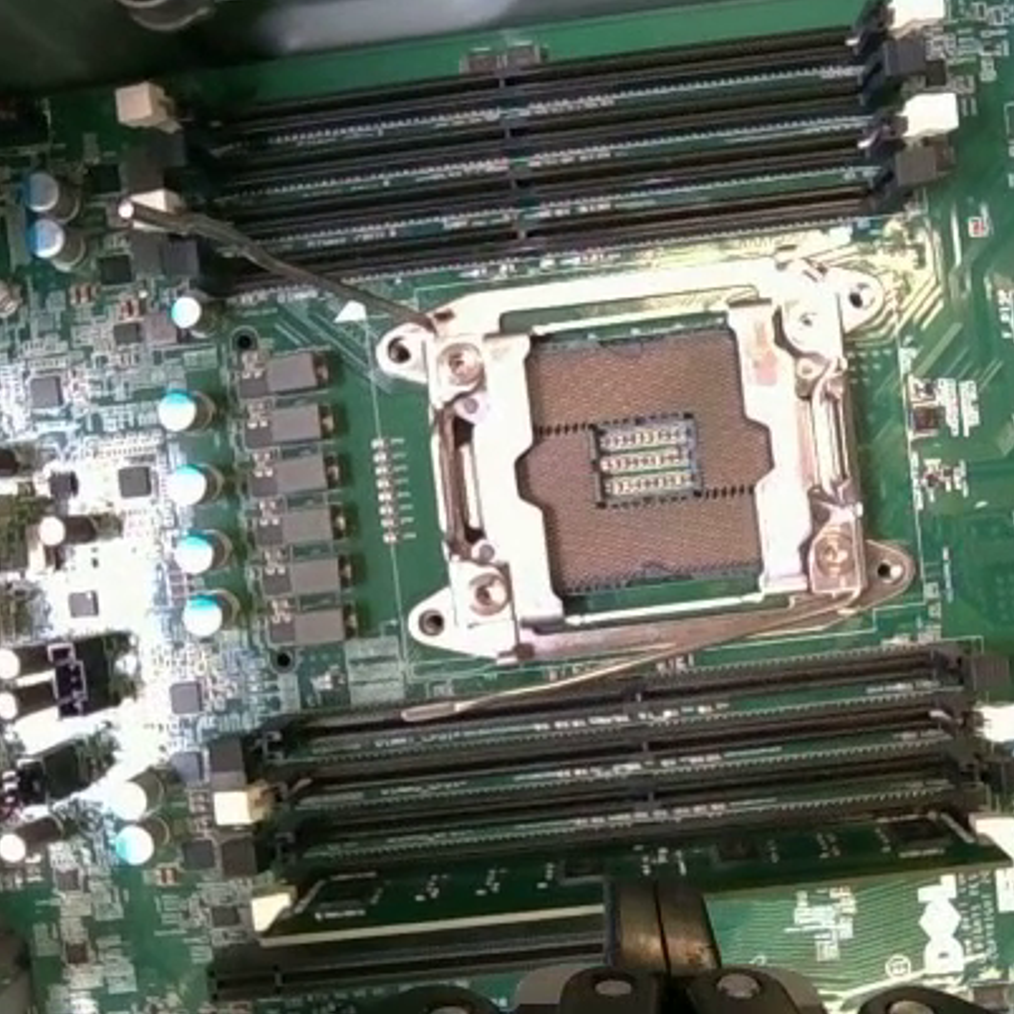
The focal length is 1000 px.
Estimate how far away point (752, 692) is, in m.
0.202
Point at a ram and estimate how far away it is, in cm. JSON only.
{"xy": [442, 894], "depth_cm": 19.0}
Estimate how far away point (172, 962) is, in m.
0.211
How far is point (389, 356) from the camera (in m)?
0.205
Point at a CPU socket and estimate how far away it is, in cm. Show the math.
Pixel: (644, 455)
Edges: (438, 486), (853, 434)
Apparent span = √((853 − 438)² + (486 − 434)²) = 418 px
Actual span ≈ 8.3 cm
Depth = focal length × actual span / apparent span = 1000 × 8.3 / 418 = 19.9 cm
